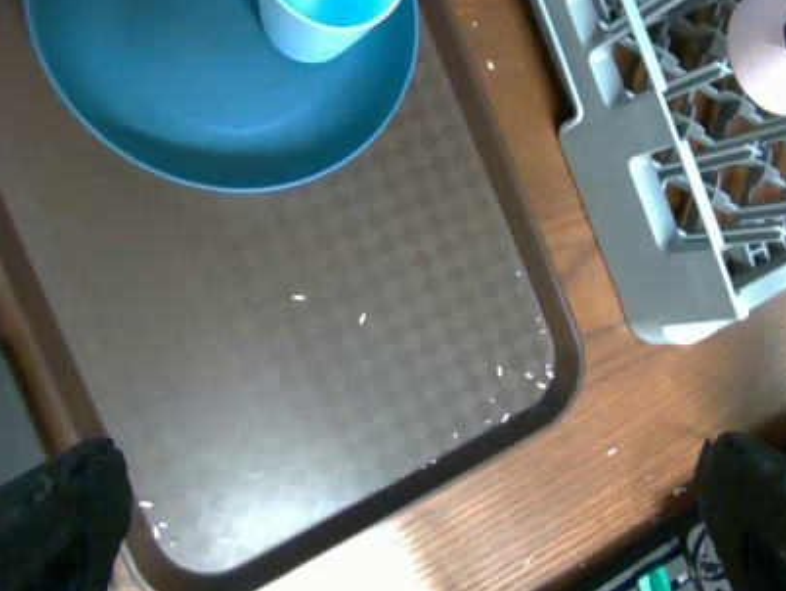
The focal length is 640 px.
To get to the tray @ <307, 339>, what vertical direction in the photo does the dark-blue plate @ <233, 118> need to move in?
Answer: Down.
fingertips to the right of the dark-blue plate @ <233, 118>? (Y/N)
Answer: Y.
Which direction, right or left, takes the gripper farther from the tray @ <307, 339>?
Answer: Right.
